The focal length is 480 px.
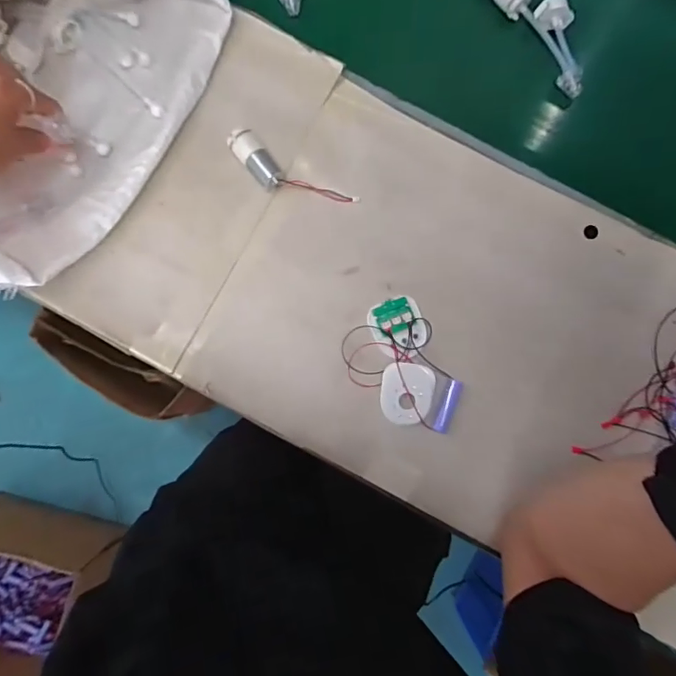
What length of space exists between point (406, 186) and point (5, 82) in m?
0.333

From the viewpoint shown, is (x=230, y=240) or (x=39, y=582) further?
(x=39, y=582)

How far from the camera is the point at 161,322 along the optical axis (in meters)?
0.462

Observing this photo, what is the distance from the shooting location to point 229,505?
1.707ft

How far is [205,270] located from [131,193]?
0.315 ft

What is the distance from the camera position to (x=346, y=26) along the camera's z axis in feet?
1.853

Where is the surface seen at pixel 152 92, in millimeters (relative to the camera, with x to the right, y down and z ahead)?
(-185, -245, 482)

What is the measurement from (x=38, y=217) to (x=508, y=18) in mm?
519

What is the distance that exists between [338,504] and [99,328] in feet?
1.028

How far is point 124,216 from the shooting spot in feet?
1.528

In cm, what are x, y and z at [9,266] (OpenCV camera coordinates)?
(-28.3, -6.2, 41.7)

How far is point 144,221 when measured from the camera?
0.473m

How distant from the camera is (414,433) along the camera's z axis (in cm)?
44.9

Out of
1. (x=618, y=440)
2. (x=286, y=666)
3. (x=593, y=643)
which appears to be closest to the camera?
(x=593, y=643)

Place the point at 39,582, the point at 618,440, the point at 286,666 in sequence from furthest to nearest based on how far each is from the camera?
1. the point at 39,582
2. the point at 618,440
3. the point at 286,666

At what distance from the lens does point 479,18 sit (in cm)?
52.9

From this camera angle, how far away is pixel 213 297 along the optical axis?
0.466 metres

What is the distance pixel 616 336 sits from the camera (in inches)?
18.33

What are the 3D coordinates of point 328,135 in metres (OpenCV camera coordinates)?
(-0.010, -0.201, 0.480)

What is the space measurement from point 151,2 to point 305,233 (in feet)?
0.934

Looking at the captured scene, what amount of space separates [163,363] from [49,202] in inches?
7.69

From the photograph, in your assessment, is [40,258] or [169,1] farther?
[169,1]

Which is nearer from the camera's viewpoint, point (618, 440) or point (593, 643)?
point (593, 643)
